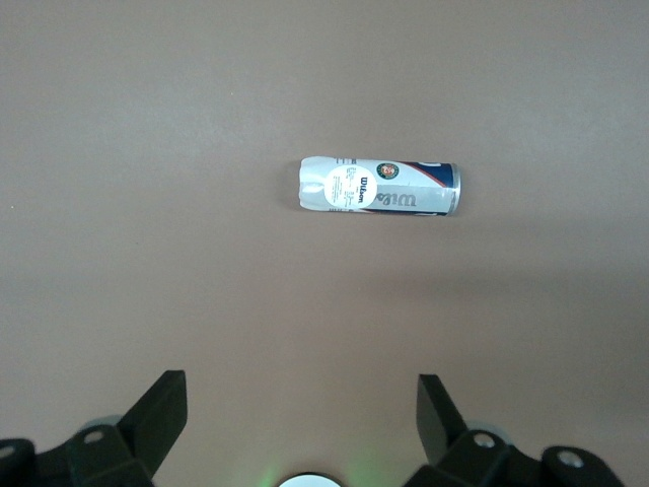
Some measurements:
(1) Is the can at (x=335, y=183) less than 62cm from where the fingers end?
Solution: Yep.
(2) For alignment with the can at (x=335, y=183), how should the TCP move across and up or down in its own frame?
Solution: Right: 2.0cm; up: 11.6cm.
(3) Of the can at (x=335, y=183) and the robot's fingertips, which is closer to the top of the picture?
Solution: The can at (x=335, y=183).
